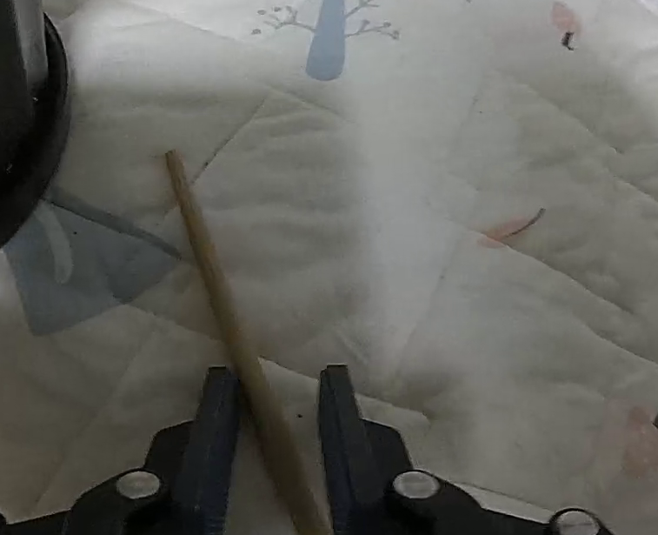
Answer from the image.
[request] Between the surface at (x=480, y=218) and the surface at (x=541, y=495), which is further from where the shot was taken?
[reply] the surface at (x=480, y=218)
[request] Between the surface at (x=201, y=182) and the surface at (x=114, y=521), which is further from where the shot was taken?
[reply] the surface at (x=201, y=182)
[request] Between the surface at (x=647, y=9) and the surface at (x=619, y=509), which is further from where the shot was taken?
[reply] the surface at (x=647, y=9)
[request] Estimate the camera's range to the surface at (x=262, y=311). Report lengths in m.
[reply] about 0.136 metres
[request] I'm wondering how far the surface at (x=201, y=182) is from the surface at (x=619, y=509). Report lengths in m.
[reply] about 0.170 metres
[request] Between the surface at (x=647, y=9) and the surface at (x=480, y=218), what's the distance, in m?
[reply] about 0.240 metres
